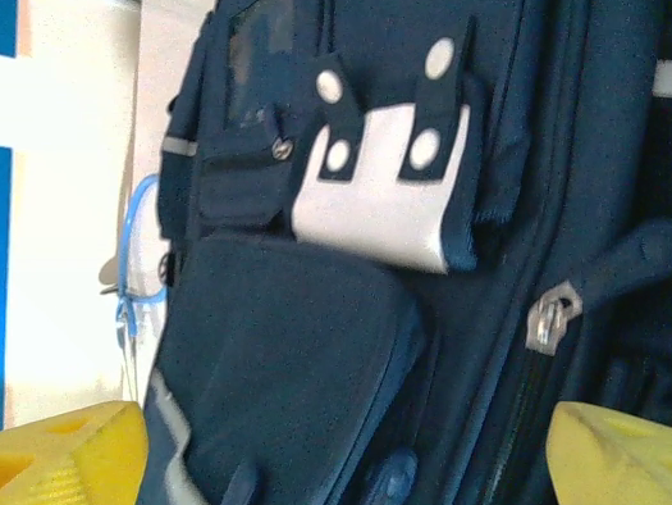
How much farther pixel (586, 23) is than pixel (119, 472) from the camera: 4 cm.
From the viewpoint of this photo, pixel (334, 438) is 15 cm away.
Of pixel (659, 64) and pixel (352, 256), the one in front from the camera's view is pixel (659, 64).
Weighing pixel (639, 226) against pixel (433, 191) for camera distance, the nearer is pixel (639, 226).
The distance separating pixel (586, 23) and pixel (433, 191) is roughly 6 cm.
